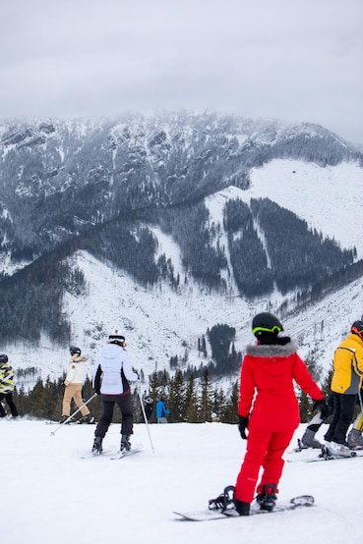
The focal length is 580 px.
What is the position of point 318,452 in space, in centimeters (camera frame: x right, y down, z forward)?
(271, 358, 1157)

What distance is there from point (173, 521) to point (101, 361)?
530 cm

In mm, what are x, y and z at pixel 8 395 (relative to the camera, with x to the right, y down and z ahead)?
(-5704, 4068, 19140)

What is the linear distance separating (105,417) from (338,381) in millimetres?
4512

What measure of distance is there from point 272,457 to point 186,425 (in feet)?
36.4

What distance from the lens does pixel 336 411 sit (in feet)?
35.0

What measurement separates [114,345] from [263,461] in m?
5.34

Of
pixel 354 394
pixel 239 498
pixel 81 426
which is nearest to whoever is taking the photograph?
pixel 239 498

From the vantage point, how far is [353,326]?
1041cm

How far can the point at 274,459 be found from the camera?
6992 mm

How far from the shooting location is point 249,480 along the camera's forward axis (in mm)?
6665

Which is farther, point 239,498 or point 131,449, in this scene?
point 131,449

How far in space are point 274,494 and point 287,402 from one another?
1.14m

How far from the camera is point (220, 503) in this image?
6840 mm

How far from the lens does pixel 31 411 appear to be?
7352 centimetres

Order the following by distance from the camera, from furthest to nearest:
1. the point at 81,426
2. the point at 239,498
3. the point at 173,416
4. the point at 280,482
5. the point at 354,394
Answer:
the point at 173,416, the point at 81,426, the point at 354,394, the point at 280,482, the point at 239,498

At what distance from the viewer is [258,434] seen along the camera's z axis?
22.1 feet

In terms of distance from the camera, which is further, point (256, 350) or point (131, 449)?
point (131, 449)

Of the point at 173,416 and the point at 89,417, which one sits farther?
the point at 173,416

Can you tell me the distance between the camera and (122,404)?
11410 millimetres

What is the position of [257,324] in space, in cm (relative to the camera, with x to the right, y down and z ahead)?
(92, 64, 711)

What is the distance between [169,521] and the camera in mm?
6554

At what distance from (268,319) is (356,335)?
389cm
